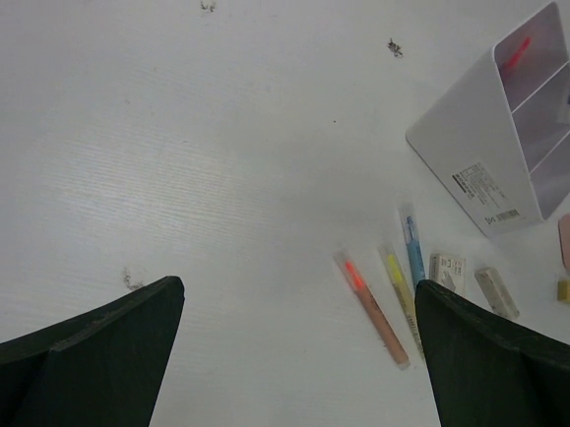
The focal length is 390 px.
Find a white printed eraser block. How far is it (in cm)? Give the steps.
Position in the image: (446, 268)
Opposite edges: (430, 273), (464, 274)
Span in pixels = √((464 − 430)² + (274 − 273)²) = 34 px
Physical span ≈ 3.2 cm
Distance from the camera = focal length × physical span / span in pixels = 390 × 3.2 / 34 = 36.7 cm
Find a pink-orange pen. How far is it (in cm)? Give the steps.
Position in the image: (372, 308)
Opposite edges: (338, 252), (406, 367)
Span in pixels = √((406 − 338)² + (367 − 252)²) = 134 px
Physical span ≈ 11.9 cm
Distance from the camera = focal length × physical span / span in pixels = 390 × 11.9 / 134 = 34.6 cm
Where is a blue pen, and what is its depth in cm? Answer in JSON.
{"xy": [412, 245], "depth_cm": 36.3}
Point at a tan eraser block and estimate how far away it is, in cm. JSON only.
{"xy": [494, 292], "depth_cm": 36.8}
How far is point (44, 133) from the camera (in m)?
0.30
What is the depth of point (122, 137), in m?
0.32
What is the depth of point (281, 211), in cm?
34.2
